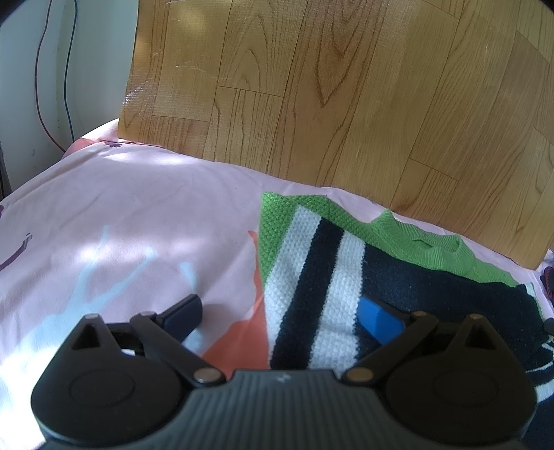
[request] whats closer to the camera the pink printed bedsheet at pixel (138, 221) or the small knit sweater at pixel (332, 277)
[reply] the small knit sweater
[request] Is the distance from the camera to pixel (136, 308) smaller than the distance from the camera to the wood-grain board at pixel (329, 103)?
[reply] yep
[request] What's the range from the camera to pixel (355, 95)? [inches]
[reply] 10.6in
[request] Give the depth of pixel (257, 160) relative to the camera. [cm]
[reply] 32.9cm
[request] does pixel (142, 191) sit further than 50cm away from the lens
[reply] nope
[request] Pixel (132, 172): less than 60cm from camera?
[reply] yep
